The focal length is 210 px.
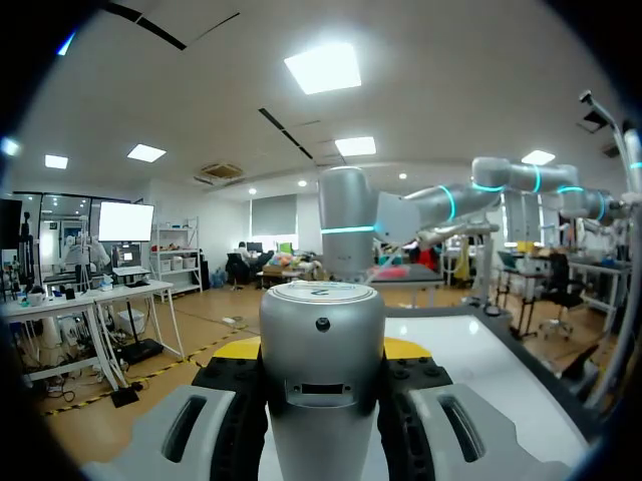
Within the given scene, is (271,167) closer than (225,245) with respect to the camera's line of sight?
Yes

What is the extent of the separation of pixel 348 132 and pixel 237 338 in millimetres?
3092

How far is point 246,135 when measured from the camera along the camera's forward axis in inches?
101.75

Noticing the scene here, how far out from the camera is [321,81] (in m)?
1.551

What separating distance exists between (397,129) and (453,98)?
1.036 metres

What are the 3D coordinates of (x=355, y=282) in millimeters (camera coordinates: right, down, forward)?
(53, 61, 378)

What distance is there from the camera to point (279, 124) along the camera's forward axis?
2421 mm

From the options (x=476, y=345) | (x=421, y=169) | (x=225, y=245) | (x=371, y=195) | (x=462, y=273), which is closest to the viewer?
(x=371, y=195)

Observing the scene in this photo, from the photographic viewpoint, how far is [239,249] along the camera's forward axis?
543.9cm

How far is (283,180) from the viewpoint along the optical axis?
4.522m

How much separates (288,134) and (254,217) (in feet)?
10.609

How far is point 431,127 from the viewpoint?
7.811 feet

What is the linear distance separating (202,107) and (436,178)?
187.05 inches

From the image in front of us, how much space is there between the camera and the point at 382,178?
14.916 feet

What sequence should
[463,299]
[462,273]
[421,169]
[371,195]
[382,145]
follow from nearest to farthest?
[371,195]
[463,299]
[382,145]
[462,273]
[421,169]

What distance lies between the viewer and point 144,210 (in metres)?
1.464

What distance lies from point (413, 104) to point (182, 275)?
5402 millimetres

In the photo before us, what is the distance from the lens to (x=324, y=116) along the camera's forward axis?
2316 millimetres

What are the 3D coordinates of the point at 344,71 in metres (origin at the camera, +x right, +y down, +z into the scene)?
(0.167, -1.591, 1.417)

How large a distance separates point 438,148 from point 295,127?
94.19 inches

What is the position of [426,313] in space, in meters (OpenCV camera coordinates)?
(0.401, 0.259, 0.752)

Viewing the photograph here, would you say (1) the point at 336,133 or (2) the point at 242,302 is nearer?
(1) the point at 336,133

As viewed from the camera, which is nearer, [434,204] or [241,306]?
[434,204]
